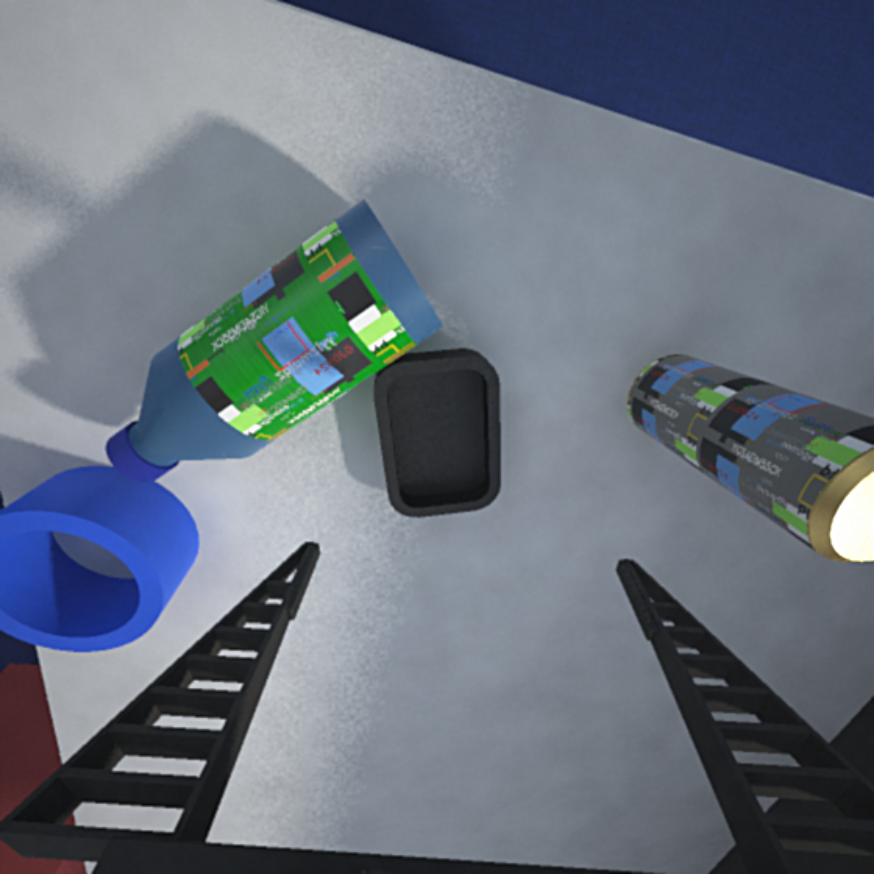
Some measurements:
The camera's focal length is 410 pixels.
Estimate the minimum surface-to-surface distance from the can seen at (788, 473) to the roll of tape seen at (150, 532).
29.1 centimeters.
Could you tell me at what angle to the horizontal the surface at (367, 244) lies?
30°.
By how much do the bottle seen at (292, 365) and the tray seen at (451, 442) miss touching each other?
0.6 centimeters.
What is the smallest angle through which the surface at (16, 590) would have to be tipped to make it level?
90°.
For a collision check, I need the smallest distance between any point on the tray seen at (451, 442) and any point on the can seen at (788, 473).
8.6 centimeters.
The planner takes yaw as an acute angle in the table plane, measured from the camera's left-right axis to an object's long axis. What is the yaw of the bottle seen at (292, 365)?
33°.
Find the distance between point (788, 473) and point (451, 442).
16.1 centimeters.
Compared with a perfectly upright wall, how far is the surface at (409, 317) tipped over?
59°.
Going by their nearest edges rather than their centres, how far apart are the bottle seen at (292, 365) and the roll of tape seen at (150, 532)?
3.0 centimeters.
